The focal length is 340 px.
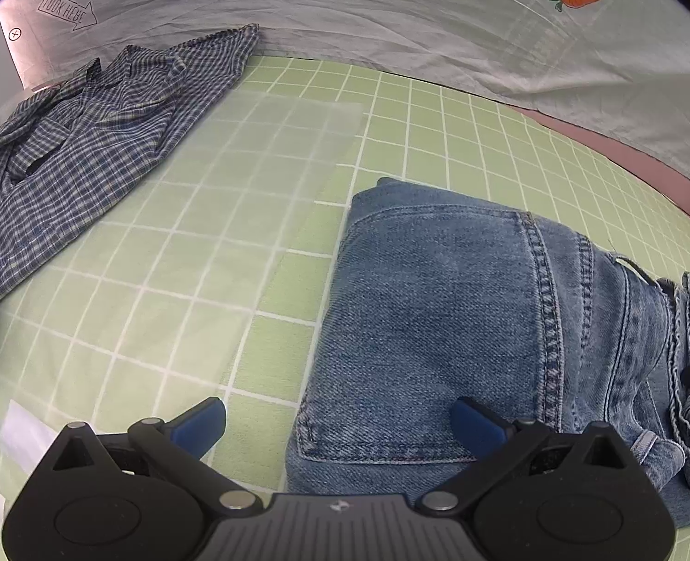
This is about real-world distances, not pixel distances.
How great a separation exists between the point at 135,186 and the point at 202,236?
9.3 centimetres

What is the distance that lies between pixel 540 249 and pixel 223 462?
0.195 m

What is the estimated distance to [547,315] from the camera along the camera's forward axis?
139 mm

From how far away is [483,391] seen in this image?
132 mm

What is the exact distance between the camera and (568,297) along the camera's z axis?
0.504 feet

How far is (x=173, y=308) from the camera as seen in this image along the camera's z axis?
187mm

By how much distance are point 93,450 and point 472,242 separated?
0.173 metres

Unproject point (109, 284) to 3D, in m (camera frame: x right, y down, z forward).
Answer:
(-0.157, -0.002, 0.190)

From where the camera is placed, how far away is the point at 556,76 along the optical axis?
1.086 feet

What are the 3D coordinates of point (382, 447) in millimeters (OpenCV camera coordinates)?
(16, 67, 127)

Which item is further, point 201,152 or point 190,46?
point 190,46

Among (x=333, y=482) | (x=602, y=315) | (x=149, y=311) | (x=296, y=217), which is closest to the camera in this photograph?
(x=333, y=482)

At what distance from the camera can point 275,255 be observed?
214mm

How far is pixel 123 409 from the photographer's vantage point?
15.1 cm

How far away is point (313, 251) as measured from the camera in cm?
21.9

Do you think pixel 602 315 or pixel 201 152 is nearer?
pixel 602 315

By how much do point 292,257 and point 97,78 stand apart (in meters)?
0.467

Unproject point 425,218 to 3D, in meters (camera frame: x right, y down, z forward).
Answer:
(0.042, -0.033, 0.176)

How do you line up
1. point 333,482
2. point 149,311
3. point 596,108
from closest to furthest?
1. point 333,482
2. point 149,311
3. point 596,108

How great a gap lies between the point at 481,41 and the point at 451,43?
0.039 m

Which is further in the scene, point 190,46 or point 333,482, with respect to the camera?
point 190,46

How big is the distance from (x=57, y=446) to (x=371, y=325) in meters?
0.128

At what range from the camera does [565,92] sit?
0.345 meters
